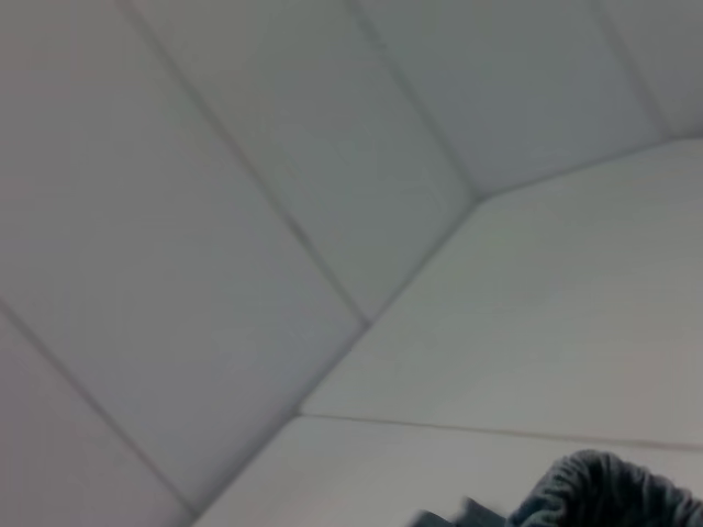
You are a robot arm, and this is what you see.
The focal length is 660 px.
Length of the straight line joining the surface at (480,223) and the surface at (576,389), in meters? approx. 0.578 meters
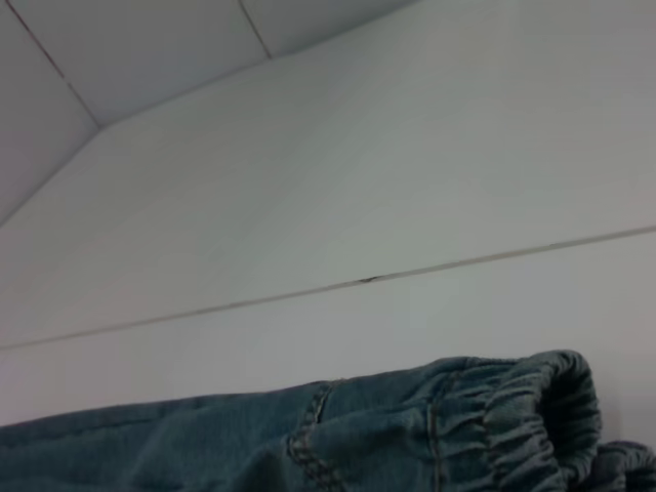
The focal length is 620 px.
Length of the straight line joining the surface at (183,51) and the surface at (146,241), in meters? approx. 0.445 meters
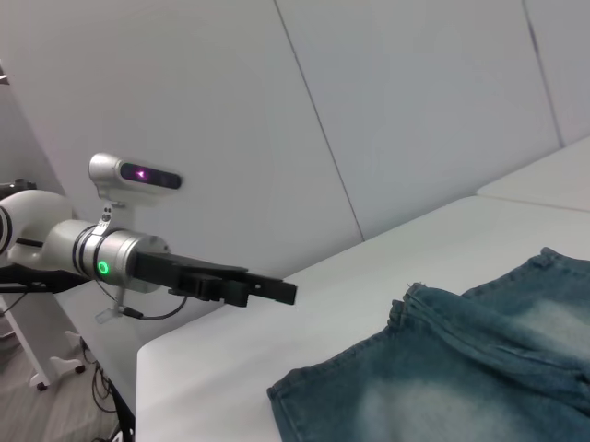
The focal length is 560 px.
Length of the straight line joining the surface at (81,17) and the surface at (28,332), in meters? approx. 2.121 meters
